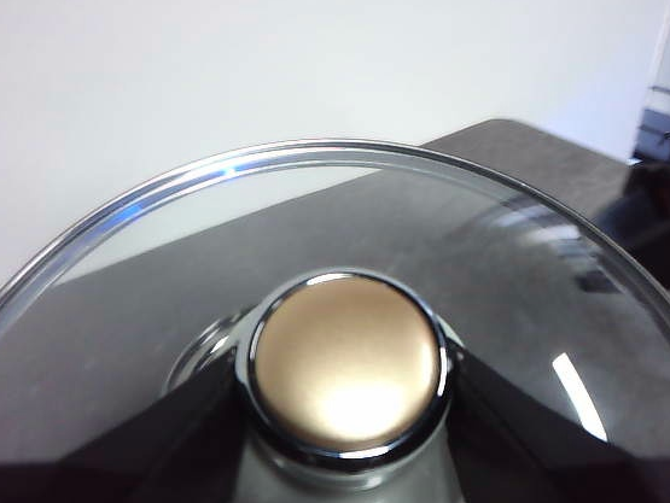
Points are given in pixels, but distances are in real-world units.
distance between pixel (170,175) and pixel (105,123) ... 62.5 cm
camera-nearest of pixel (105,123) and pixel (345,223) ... pixel (105,123)
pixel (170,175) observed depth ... 19.5 cm
